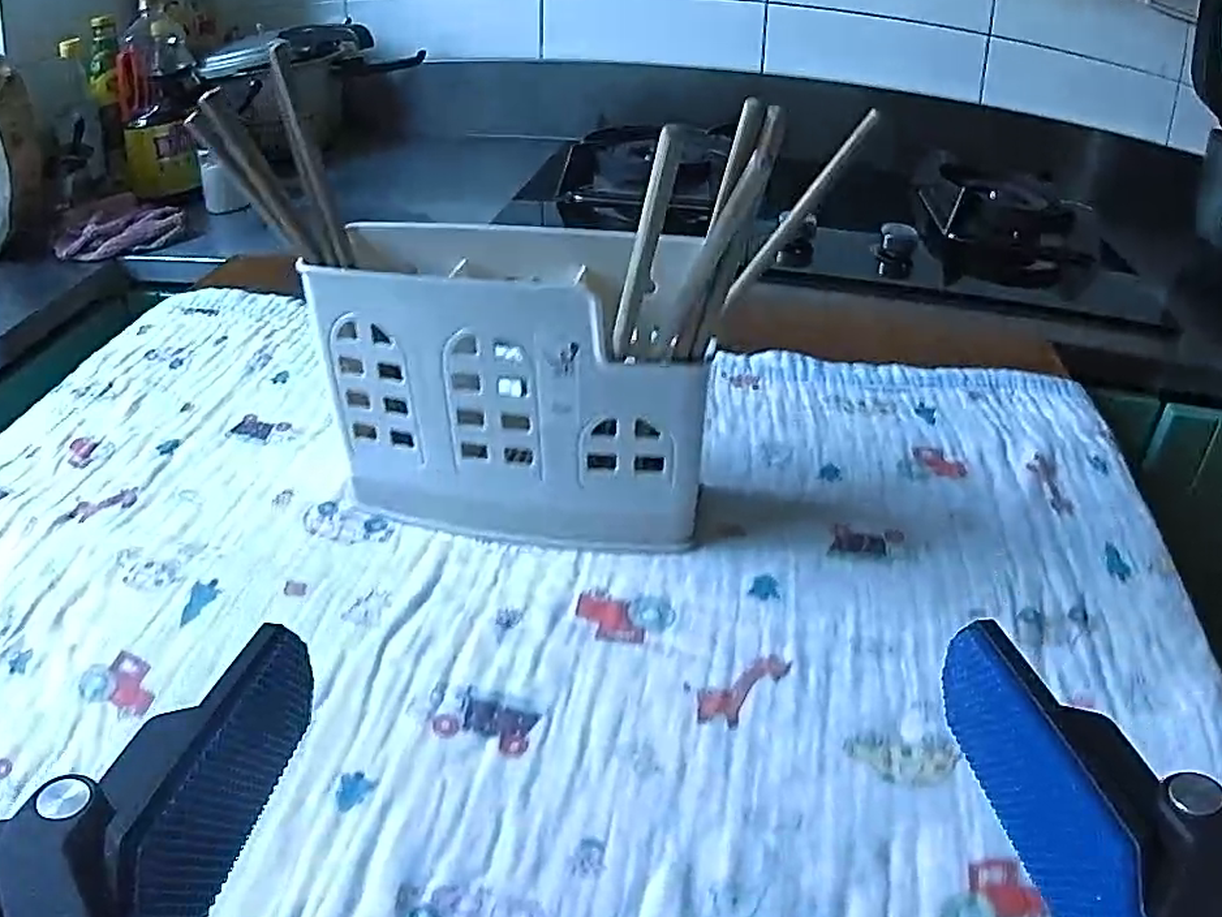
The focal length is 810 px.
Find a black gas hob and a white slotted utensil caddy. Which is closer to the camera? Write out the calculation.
Black gas hob: pixel (946, 236), depth ≈ 85.2 cm
White slotted utensil caddy: pixel (482, 400), depth ≈ 36.6 cm
Comparison: 36.6 < 85.2
Answer: white slotted utensil caddy
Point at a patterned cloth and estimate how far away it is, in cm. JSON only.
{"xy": [663, 907], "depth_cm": 24.1}
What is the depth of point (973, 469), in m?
0.465
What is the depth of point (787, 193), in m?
0.969
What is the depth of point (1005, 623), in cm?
35.7
